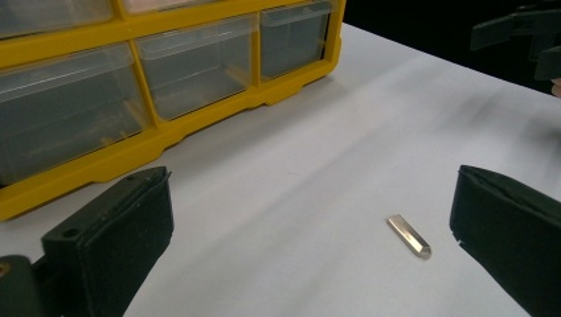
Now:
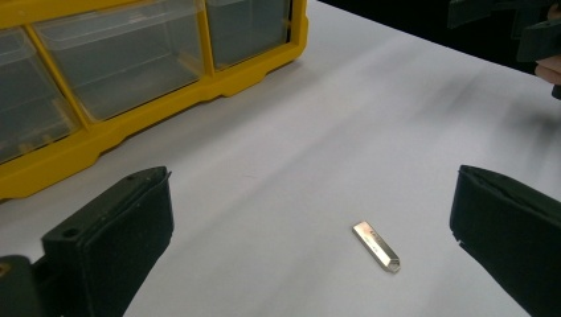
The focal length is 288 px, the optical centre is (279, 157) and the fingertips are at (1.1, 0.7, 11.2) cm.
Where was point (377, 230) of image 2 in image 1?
[409, 222]
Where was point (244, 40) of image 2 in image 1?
[285, 56]
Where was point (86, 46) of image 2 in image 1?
[165, 58]
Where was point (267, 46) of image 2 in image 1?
[304, 62]
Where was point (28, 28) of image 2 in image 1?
[131, 42]
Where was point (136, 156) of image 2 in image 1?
[193, 153]
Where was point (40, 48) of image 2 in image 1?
[136, 58]
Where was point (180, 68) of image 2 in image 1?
[229, 78]
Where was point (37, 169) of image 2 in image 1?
[115, 159]
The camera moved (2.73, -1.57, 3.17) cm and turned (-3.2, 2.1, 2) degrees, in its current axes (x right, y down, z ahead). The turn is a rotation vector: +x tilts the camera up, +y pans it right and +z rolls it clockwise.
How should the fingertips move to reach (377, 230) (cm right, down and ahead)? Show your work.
Same point in image 1: (409, 222)
Lens distortion: small
Without the rotation = (409, 222) rotated by (3.2, -2.1, -2) degrees = (397, 200)
Shift in y = 200 − 230 = -30 px
Pixels from centre = 200 − 157 = 43 px
Depth = (focal length × move down − pixels from centre × move ahead) / shift = (288 × (-1.57) − 43 × 3.17) / (-30) = (-452.16 − 136.31) / (-30) = -588.47 / (-30) = 19.6 cm
Right of the camera = (x − centre x) × depth / focal length = (377 − 279) × 19.6 / 288 = 6.7 cm
Down from the camera = (y − centre y) × depth / focal length = (230 − 157) × 19.6 / 288 = 5.0 cm
From the fingertips = (right, down, depth) − fingertips = (6.7, 5.0, 19.6) − (1.1, 0.7, 11.2) = (5.6, 4.3, 8.4) cm
Is that point where the fingertips would close? no
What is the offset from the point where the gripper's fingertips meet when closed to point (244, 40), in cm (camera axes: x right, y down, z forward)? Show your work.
Same point in image 1: (285, 56)
Lens distortion: small
Without the rotation = (285, 56) rotated by (3.2, -2.1, -2) degrees = (271, 38)
Shift in x = 271 − 244 = 27 px
Pixels from centre = 271 − 279 = -8 px
Depth = (focal length × move right − pixels from centre × move ahead) / shift = (288 × 2.73 − (-8) × 3.17) / 27 = (786.24 − (-25.36)) / 27 = 811.6 / 27 = 30.1 cm
Right of the camera ≈ -3.7 cm
Down from the camera ≈ -12.4 cm
From the fingertips = (right, down, depth) − fingertips = (-3.7, -12.4, 30.1) − (1.1, 0.7, 11.2) = (-4.8, -13.1, 18.9) cm
Is that point where the fingertips would close? no
